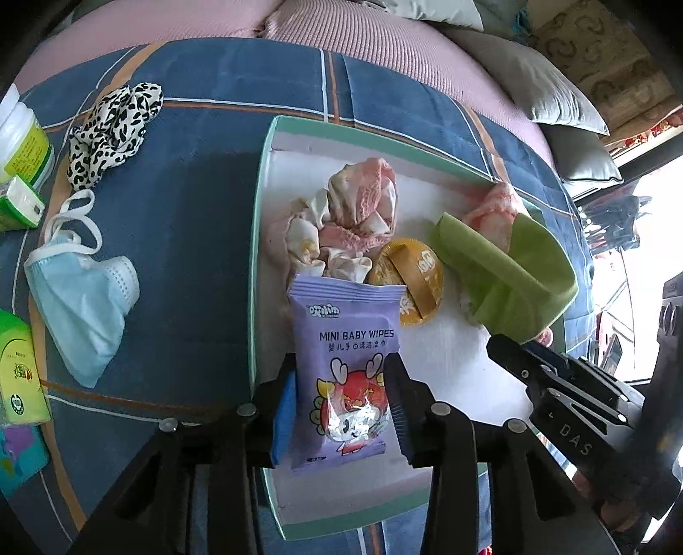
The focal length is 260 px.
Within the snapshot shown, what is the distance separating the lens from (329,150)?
15.5cm

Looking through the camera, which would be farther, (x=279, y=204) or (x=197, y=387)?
(x=279, y=204)

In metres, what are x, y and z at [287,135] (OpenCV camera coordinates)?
(-0.033, -0.097, 0.138)

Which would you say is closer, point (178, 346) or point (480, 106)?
point (178, 346)

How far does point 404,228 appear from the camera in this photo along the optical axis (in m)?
0.172

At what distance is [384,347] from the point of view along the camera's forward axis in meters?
0.123

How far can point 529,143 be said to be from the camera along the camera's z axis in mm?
381

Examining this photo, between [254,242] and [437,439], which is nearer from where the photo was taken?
[437,439]

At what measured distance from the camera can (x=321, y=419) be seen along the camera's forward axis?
104 millimetres

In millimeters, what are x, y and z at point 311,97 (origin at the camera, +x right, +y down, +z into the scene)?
(-24, -163, 173)

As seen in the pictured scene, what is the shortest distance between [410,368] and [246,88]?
244mm

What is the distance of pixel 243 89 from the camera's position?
0.152 m

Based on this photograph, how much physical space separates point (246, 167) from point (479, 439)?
181mm

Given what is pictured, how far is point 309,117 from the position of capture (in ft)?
0.548

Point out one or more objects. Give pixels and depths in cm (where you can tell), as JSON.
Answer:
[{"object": "round yellow pack", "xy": [410, 278], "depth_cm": 14.2}, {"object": "purple baby wipes pack", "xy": [346, 342], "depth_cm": 11.4}, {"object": "leopard-print scrunchie", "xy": [111, 128]}, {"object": "crumpled pink cloth", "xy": [359, 205], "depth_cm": 12.6}, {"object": "white bottle", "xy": [21, 141]}, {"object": "blue face mask", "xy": [81, 308]}]

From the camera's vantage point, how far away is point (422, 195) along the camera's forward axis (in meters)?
0.185

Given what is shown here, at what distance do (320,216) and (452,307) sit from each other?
0.375 feet

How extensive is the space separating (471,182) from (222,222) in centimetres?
19.5
